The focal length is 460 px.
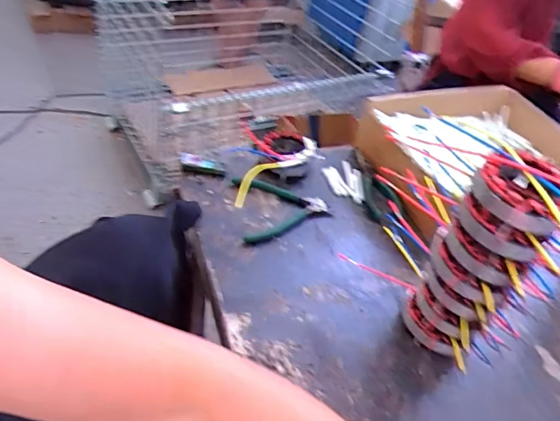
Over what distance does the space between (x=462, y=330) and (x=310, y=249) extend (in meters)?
0.209

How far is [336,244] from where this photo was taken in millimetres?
626

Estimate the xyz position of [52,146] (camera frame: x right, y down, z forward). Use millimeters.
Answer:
(-814, -228, 1641)

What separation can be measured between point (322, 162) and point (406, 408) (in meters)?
0.388

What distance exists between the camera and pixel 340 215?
2.177 feet

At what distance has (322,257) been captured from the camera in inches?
23.47

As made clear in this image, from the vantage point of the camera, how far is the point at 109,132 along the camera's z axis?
5.583 feet

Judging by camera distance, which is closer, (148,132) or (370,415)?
(370,415)

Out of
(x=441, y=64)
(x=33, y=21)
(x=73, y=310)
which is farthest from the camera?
(x=33, y=21)

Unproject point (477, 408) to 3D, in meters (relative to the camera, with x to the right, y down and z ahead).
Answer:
(0.210, 0.211, 0.487)

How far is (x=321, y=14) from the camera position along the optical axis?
1.805 m

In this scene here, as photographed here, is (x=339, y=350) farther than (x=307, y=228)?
No

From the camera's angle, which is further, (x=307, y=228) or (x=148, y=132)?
(x=148, y=132)

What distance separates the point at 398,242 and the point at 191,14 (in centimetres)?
154.1

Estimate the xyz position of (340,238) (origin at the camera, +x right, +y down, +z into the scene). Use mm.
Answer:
(84, 39, 639)

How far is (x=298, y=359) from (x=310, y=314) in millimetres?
60

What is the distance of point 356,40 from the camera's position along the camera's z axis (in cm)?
166.2

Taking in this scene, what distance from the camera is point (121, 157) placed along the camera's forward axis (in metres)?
1.554

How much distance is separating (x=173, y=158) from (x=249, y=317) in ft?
2.621

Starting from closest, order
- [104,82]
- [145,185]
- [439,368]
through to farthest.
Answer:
[439,368] → [145,185] → [104,82]

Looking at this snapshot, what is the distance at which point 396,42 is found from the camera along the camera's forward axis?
61.95 inches

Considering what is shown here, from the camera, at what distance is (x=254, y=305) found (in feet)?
1.732

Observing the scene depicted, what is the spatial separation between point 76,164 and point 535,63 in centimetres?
140.1
